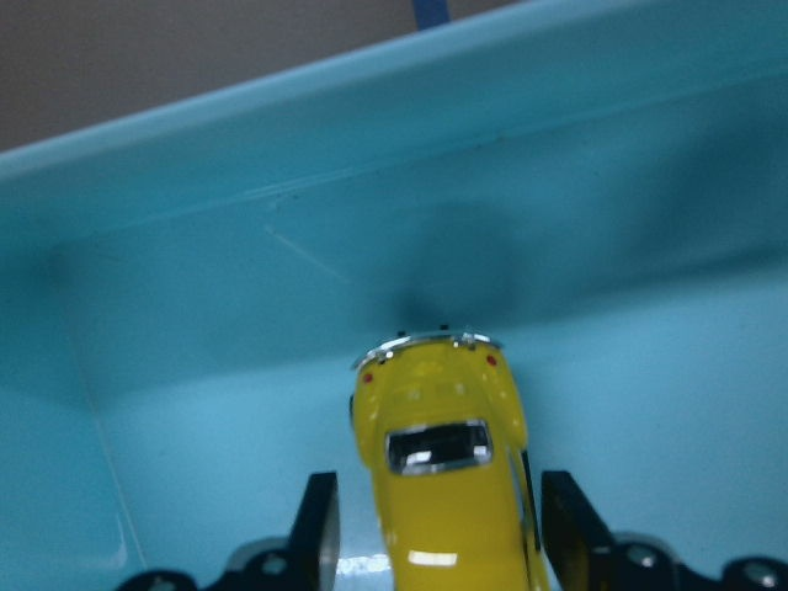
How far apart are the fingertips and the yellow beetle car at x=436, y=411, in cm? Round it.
4

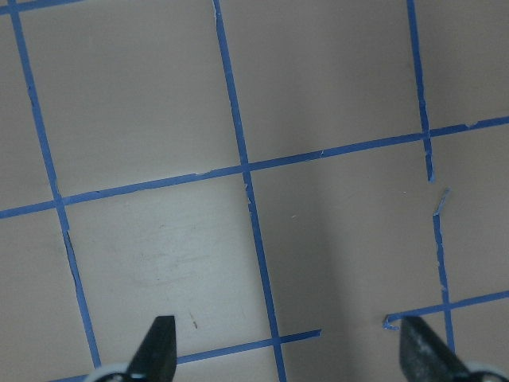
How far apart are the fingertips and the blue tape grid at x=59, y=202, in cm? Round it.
41

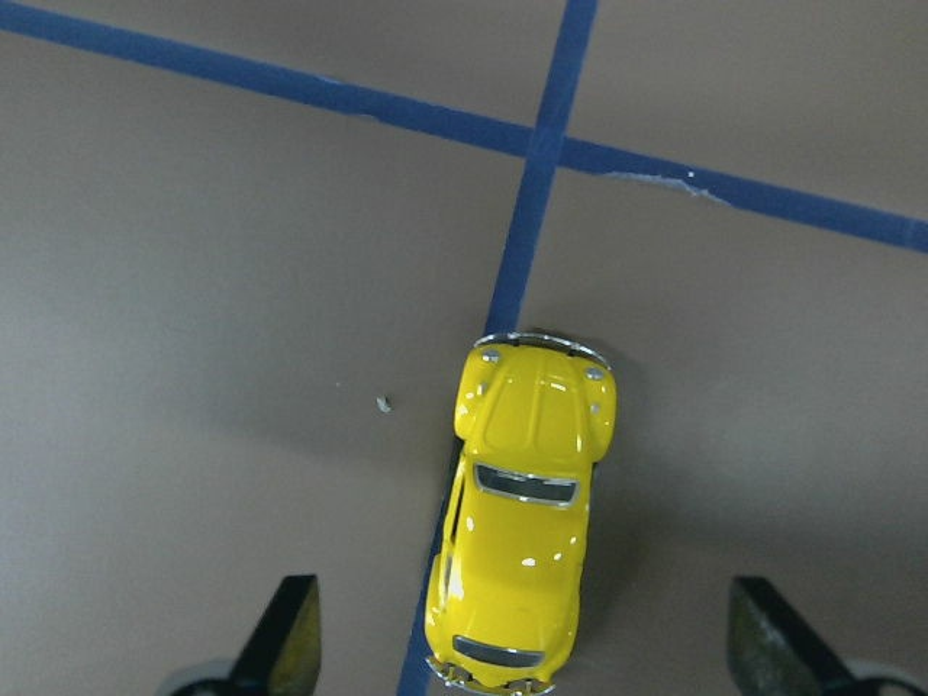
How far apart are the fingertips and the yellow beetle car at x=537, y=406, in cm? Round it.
5

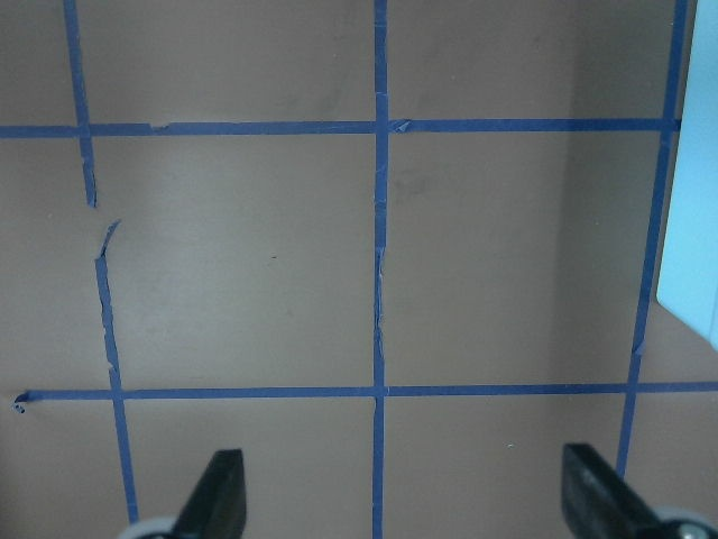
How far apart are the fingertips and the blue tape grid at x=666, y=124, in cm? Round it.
40

